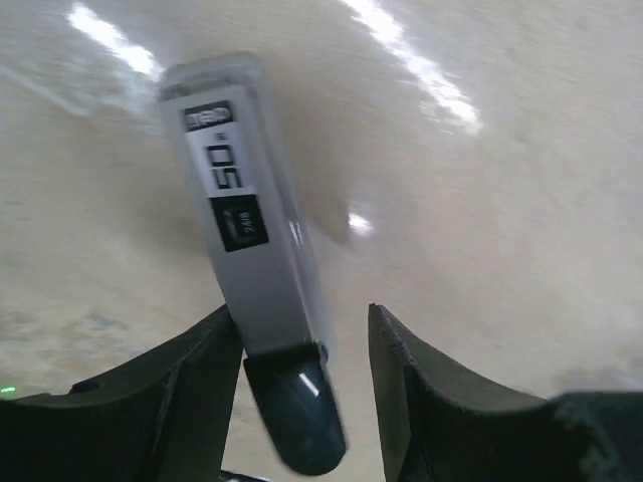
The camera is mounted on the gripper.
The spot at x=178, y=443 is how far from the camera? Report lengths in millimetres. Reply in plain English. In this image, the depth of the spot at x=178, y=443 is roughly 79mm.
From this vantage point, how far off is the spot at x=27, y=413? Report lengths in millimetres. Reply in plain English. The spot at x=27, y=413 sits 42mm from the camera.
how much behind the spot at x=331, y=42 is the spot at x=355, y=183
Report lengths in millimetres. Reply in plain English. From the viewpoint, the spot at x=355, y=183 is farther than the spot at x=331, y=42 by approximately 28mm.
What's the depth to the spot at x=612, y=256? Report lengths in millimetres. Reply in plain English. The distance from the camera to the spot at x=612, y=256 is 194mm.
What's the z-distance of the spot at x=257, y=234 from the camera? Report lengths in millimetres. Reply in plain English. The distance from the camera to the spot at x=257, y=234 is 110mm.
How far back from the lens is the spot at x=378, y=125? Report lengths in millimetres. Reply in plain English. In this image, the depth of the spot at x=378, y=125 is roughly 141mm.
If you stretched a string from the spot at x=355, y=183 straight to the spot at x=178, y=443, how long would it be? Report lengths in millimetres. Reply in plain English. The vector from the spot at x=355, y=183 to the spot at x=178, y=443 has a length of 106mm.
